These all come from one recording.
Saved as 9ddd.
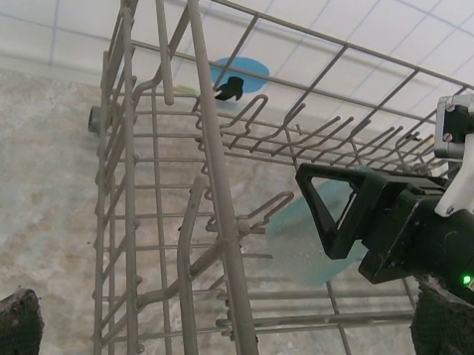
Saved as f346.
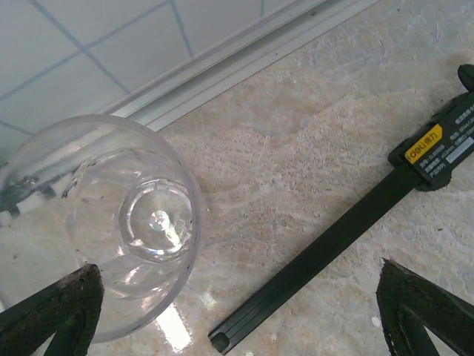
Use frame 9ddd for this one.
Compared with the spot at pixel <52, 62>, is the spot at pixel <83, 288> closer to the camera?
yes
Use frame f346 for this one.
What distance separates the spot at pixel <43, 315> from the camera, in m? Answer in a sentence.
In camera coordinates, the spot at pixel <43, 315> has a depth of 0.067 meters.
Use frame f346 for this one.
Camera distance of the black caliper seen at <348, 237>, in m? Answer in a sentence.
Relative to the camera, the black caliper seen at <348, 237> sits at a depth of 0.178 meters.
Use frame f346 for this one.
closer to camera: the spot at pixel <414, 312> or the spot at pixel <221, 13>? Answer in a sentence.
Between the spot at pixel <414, 312> and the spot at pixel <221, 13>, the lens is nearest to the spot at pixel <414, 312>.
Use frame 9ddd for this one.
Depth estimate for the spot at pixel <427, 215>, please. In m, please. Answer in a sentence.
From the lens, the spot at pixel <427, 215> is about 0.248 meters away.
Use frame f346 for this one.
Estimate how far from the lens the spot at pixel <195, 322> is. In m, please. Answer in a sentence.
Along the camera's viewing axis, the spot at pixel <195, 322> is 0.186 meters out.
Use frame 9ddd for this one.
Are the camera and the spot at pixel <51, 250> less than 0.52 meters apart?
yes
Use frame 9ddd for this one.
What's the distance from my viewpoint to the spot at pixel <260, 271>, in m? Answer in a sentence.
The camera depth at the spot at pixel <260, 271> is 0.401 meters.
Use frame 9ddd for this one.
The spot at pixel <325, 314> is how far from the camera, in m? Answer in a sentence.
Along the camera's viewing axis, the spot at pixel <325, 314> is 0.407 meters out.
